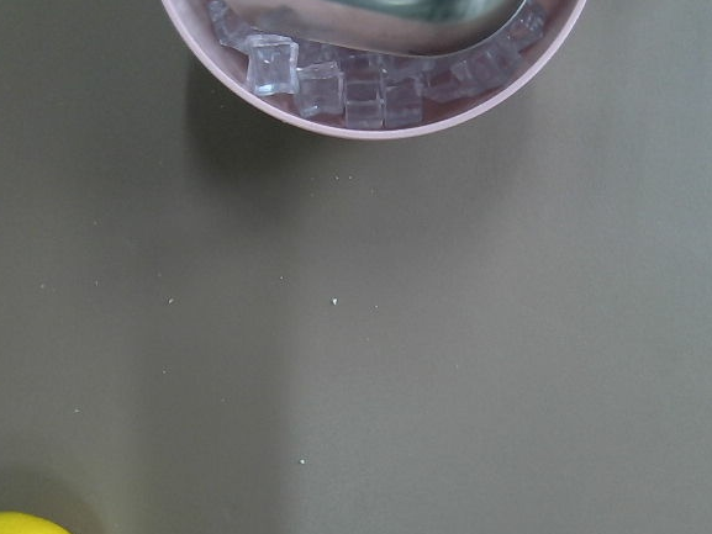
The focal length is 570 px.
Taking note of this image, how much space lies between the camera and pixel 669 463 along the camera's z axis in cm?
35.0

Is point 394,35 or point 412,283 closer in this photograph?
point 394,35

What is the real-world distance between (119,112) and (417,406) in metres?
0.254

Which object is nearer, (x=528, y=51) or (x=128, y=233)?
(x=528, y=51)

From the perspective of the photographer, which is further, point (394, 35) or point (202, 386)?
point (202, 386)

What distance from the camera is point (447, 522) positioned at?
0.352m

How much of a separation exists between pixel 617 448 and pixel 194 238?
0.290 metres

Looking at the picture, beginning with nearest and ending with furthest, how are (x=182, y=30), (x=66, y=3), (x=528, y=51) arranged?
(x=182, y=30)
(x=528, y=51)
(x=66, y=3)

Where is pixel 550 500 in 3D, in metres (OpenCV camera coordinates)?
(0.120, 0.144, 0.351)

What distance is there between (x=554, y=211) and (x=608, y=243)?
0.127 feet

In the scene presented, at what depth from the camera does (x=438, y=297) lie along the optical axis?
34.9 centimetres

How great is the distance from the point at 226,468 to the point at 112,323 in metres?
0.112

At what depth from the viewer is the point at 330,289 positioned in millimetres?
349

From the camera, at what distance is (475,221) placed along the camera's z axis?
348 mm

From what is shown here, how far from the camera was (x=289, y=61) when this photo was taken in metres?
0.278

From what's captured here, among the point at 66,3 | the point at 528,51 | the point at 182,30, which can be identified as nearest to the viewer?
the point at 182,30

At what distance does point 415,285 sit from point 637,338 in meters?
0.140

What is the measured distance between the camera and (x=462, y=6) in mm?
246

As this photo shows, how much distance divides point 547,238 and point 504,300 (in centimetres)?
4.6

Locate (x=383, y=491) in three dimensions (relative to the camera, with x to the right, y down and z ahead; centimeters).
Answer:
(1.7, 13.8, 35.2)

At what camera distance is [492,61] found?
27.4 centimetres

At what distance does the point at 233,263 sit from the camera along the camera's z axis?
348 mm

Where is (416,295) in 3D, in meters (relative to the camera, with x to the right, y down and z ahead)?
(0.037, 0.017, 0.349)
